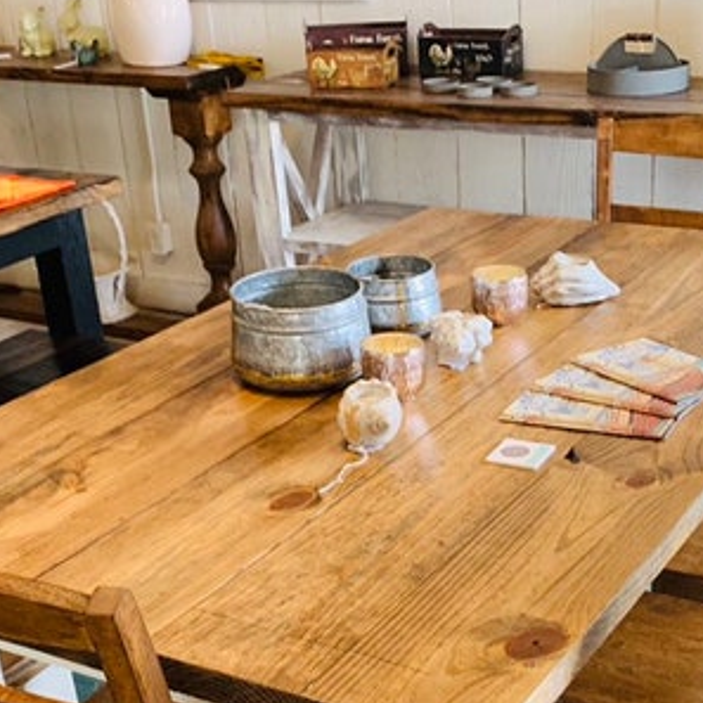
Prompt: How wide does the small metal bucket at x=299, y=330 measure? (in meters) Answer in JSON.
Response: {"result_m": 0.20}

Prompt: Please compute the straight-line distance between the small metal bucket at x=299, y=330 and the wooden box at x=356, y=55. (in meters) Answer in JSON.
Response: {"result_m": 2.04}

Prompt: What's the real length of the paper card at x=583, y=417, longest dimension? (in meters) Answer in JSON.
Response: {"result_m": 0.24}

Prompt: What is the longest measurement of the wooden box at x=356, y=55? (in meters) Answer in JSON.
Response: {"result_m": 0.25}

